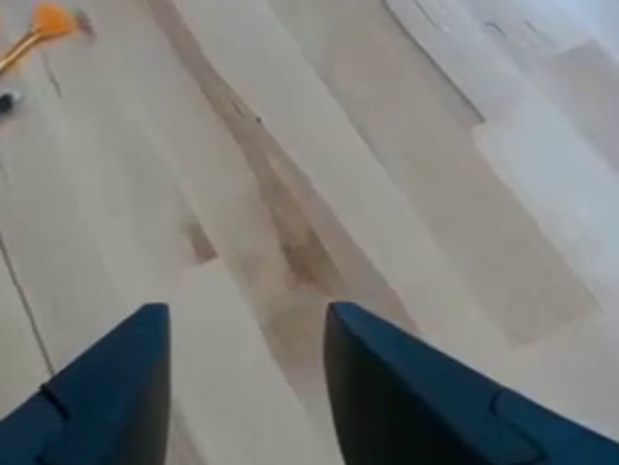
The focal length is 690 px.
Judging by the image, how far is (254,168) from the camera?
325 mm

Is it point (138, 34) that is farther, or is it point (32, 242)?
point (138, 34)

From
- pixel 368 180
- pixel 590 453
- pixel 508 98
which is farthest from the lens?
pixel 508 98

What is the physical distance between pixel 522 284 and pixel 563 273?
1.8 centimetres

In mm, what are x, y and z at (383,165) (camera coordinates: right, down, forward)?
(33, -31, 331)

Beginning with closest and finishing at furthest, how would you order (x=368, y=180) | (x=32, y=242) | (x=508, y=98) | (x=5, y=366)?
(x=5, y=366)
(x=32, y=242)
(x=368, y=180)
(x=508, y=98)

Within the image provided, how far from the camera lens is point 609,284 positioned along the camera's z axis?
1.033ft

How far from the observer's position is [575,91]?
35.4cm

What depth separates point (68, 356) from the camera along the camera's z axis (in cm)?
28.3

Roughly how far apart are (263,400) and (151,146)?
0.431 feet

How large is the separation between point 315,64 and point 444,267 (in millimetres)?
120

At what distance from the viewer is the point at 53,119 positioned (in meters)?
0.329

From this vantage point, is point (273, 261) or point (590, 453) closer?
point (590, 453)

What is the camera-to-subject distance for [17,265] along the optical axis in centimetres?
29.7

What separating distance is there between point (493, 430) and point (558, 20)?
1.127 feet

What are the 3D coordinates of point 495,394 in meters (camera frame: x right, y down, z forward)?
(0.020, 0.018, 0.080)

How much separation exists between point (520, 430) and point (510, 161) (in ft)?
0.914

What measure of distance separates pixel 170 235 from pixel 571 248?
0.176 m

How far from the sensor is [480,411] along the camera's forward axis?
0.075 m

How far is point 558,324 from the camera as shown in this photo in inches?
12.03

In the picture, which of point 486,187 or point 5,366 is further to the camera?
point 486,187

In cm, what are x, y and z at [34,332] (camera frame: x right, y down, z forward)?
(-11.9, 4.4, 28.5)

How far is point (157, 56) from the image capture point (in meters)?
0.348
